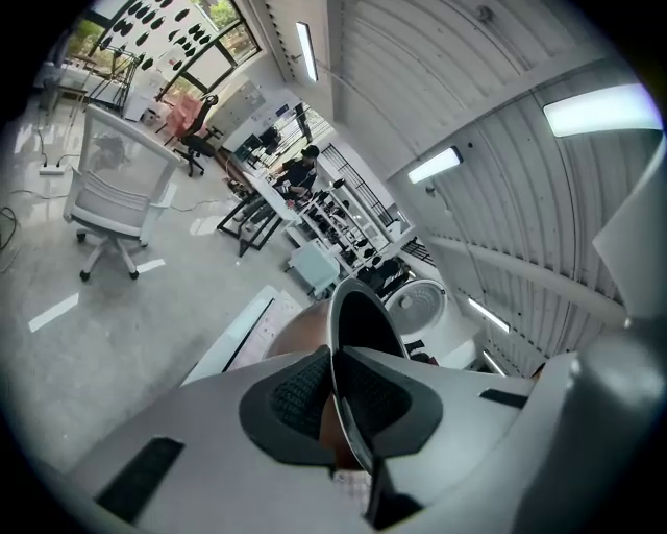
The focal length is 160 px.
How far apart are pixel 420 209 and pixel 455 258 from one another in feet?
4.633

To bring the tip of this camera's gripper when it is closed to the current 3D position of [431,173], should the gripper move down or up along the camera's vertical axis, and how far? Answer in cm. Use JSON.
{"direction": "up", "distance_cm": 134.9}

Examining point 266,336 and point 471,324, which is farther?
point 471,324

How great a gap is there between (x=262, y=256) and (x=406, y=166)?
2.907 m

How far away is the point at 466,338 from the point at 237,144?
8.058m

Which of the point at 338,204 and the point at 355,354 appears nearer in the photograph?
the point at 355,354

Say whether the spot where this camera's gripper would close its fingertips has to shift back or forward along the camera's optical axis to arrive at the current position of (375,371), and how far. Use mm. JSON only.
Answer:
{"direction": "back", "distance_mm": 38}

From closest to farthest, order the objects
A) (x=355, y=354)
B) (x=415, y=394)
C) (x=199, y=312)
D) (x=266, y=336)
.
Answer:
(x=415, y=394) < (x=355, y=354) < (x=266, y=336) < (x=199, y=312)

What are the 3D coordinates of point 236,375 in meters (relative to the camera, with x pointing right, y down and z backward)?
(-0.048, 0.053, -0.064)

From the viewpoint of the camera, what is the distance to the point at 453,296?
3961mm

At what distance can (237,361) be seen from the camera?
0.279 m

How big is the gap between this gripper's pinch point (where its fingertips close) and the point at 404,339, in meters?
0.551

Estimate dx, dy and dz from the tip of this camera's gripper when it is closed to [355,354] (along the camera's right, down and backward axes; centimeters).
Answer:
(0.7, -0.1, 1.8)

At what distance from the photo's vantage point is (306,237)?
3.848m

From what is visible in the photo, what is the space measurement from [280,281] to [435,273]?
14.363ft

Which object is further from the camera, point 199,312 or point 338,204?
point 338,204

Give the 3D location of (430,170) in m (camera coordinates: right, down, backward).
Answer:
(1.298, -1.322, -1.683)

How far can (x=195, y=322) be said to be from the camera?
2.720 feet

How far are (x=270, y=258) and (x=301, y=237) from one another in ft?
4.761

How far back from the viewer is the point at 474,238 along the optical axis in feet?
7.345

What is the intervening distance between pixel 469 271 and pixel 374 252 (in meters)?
2.228

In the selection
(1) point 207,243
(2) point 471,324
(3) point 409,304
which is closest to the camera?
(3) point 409,304

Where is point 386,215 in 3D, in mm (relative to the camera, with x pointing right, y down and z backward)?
(1632, -1681, -4520)

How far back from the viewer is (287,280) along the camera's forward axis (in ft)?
7.457

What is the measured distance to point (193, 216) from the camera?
1380 millimetres

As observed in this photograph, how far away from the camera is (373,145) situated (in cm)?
280.6

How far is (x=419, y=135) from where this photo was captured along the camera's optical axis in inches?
64.23
